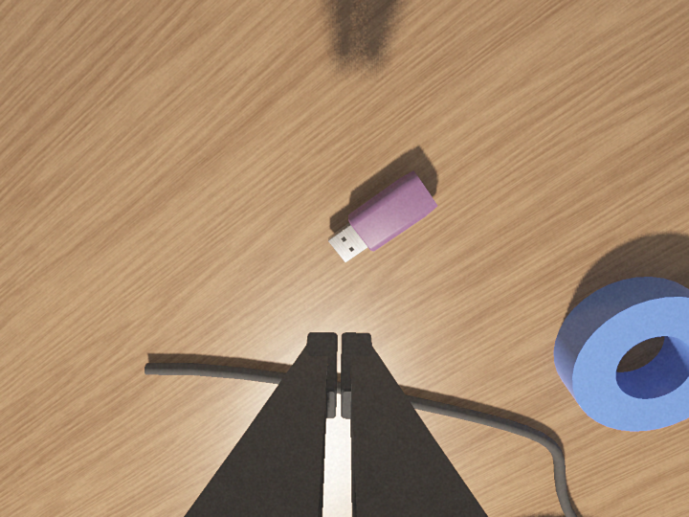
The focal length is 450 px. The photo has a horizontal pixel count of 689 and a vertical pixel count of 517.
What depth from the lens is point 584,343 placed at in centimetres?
18.5

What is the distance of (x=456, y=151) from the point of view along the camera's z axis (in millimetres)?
174

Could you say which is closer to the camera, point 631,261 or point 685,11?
point 685,11

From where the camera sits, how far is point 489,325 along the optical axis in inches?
8.01

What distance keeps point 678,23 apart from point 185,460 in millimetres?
287

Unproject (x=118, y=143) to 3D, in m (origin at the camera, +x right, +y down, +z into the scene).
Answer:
(-0.088, -0.045, 0.174)

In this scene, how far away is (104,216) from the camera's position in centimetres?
18.6

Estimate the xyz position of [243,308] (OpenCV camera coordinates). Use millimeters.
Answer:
(-46, 23, 202)

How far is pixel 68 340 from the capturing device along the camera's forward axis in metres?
0.209

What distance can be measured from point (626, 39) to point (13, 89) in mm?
224

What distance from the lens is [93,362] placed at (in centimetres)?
21.3

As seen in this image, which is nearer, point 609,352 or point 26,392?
point 609,352

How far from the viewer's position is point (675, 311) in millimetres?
179

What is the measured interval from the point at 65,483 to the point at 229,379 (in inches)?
4.68

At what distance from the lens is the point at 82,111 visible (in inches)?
6.69

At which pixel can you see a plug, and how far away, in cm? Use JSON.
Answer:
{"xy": [384, 216], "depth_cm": 17.4}

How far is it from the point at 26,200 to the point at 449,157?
17.3cm
